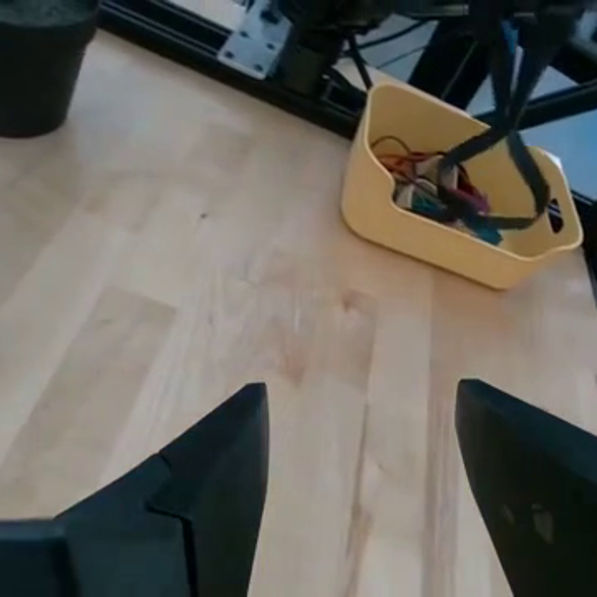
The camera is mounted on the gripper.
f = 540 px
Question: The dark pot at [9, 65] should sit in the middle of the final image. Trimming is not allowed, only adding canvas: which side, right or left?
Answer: Left

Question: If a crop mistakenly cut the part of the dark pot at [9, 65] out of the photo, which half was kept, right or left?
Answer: Right

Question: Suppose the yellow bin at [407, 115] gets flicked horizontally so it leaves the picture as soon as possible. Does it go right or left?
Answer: Right

